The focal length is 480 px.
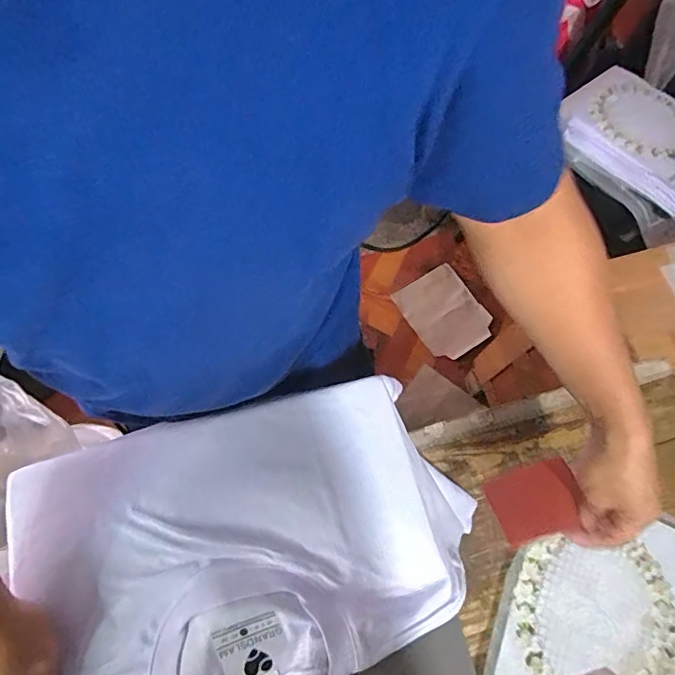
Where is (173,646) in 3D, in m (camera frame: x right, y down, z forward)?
(-0.143, 0.270, 0.416)

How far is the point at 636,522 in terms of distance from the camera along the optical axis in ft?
1.380

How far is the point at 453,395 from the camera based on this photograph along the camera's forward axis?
51.71 inches

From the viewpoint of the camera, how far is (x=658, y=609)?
0.543 metres

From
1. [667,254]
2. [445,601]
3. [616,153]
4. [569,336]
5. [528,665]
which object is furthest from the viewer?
[616,153]

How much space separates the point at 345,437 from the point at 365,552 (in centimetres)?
10.8

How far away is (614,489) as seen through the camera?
415 millimetres

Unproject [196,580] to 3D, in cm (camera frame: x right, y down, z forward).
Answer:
(-12.7, 21.8, 42.9)

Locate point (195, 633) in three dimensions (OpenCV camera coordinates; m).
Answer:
(-0.124, 0.258, 0.417)

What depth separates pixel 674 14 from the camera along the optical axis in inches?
40.59

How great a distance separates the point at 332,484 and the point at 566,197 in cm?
32.2

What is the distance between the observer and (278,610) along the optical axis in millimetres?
420

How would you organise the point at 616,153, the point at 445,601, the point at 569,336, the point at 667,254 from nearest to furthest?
the point at 569,336, the point at 445,601, the point at 667,254, the point at 616,153

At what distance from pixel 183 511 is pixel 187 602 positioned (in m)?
0.076

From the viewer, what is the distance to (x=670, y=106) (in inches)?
38.04

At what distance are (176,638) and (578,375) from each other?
0.416 metres

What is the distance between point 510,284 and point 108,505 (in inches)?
16.17

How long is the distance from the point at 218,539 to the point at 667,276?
2.648ft

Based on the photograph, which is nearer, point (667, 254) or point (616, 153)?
point (667, 254)

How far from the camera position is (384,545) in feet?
1.476

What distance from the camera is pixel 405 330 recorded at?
140.9cm

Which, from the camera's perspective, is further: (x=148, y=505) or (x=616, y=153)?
(x=616, y=153)

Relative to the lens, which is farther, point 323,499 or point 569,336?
point 323,499
